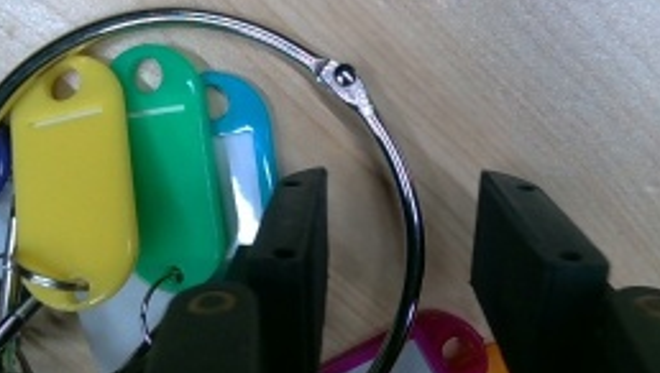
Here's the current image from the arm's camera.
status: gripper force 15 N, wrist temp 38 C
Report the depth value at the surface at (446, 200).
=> 12 centimeters
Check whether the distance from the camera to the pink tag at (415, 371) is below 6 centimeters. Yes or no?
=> no
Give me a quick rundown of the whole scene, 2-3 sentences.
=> Two dark gripper jaws are open above a light wood-grain surface, on either side of part of a large hinged metal ring. Yellow, green and blue plastic tags sit at the left, with a magenta one and a bit of orange at the bottom. Smaller metal rings are attached to the yellow and green tags.
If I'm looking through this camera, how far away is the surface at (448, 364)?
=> 12 centimeters
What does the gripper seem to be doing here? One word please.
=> Grasping
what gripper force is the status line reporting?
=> 15 N
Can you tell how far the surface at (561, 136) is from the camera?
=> 11 centimeters
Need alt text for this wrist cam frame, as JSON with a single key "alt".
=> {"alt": "Dark gripper jaws open over a large metal ring with colourful plastic key tags on a wood-grain surface"}
